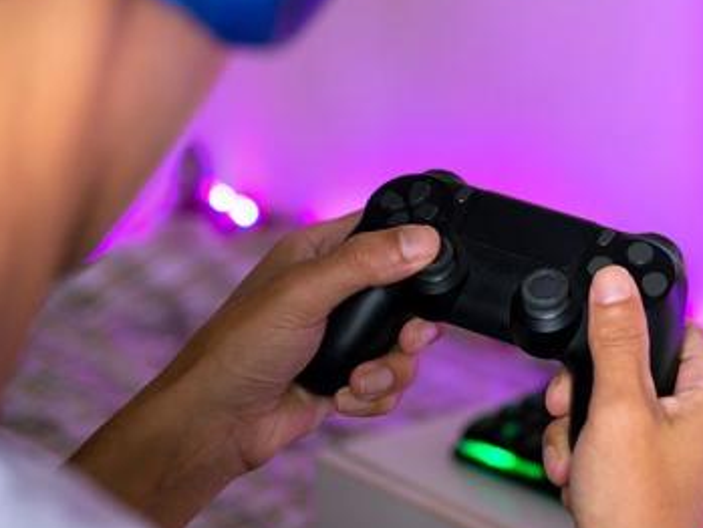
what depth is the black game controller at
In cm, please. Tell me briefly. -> Approximately 110.5 cm.
